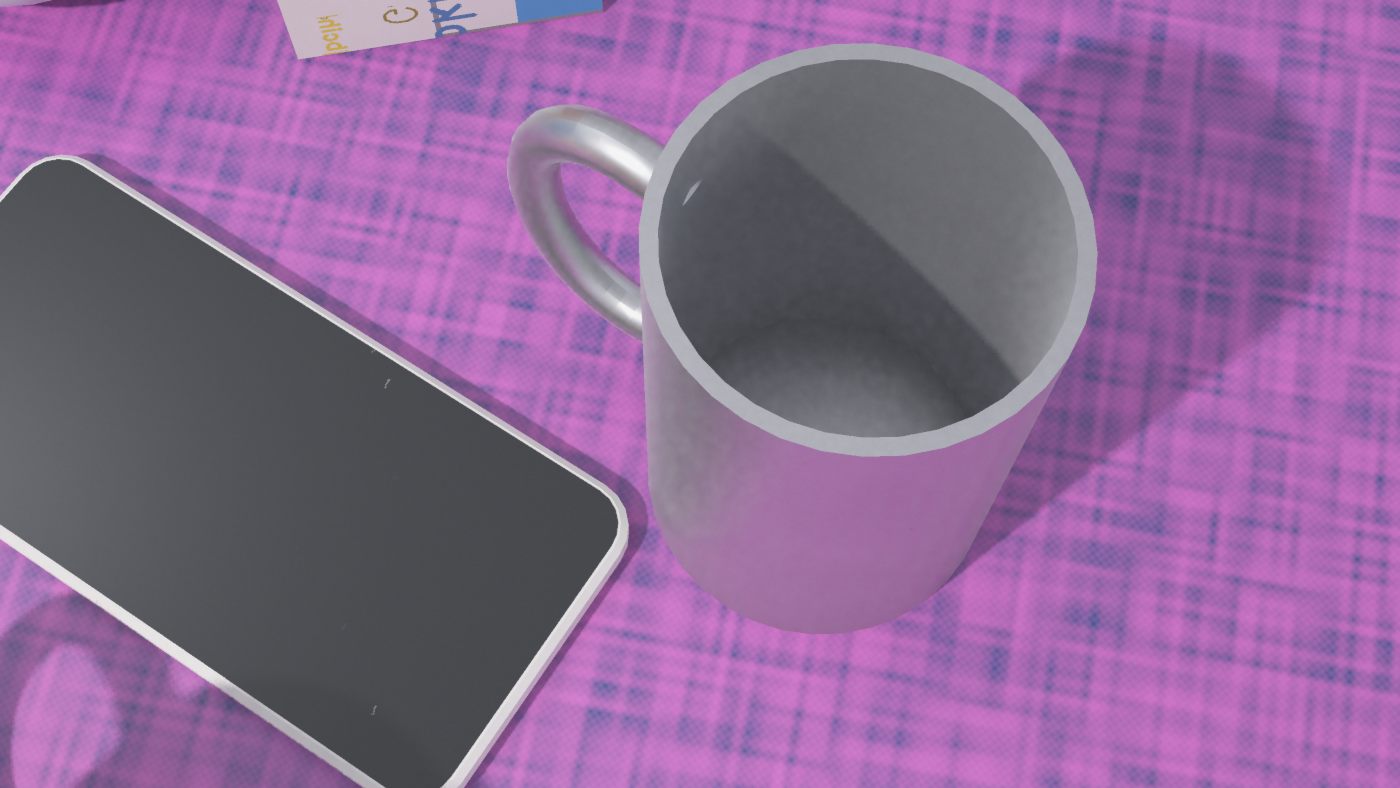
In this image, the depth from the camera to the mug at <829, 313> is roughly 39cm.
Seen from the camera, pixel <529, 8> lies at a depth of 42cm.
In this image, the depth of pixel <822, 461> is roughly 28cm.
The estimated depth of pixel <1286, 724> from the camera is 37cm.
